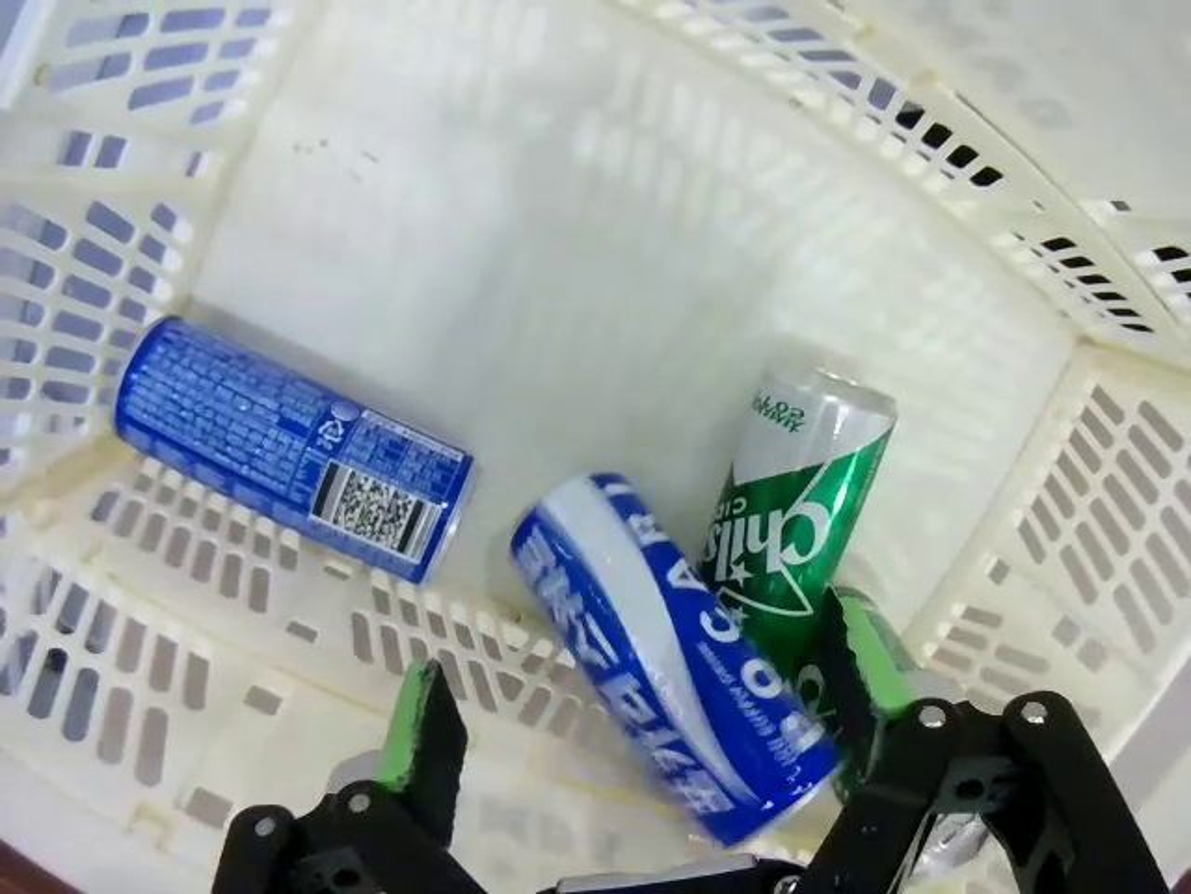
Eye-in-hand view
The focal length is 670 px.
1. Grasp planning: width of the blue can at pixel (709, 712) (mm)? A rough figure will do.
Roughly 50 millimeters
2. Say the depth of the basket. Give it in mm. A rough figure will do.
Roughly 232 millimeters
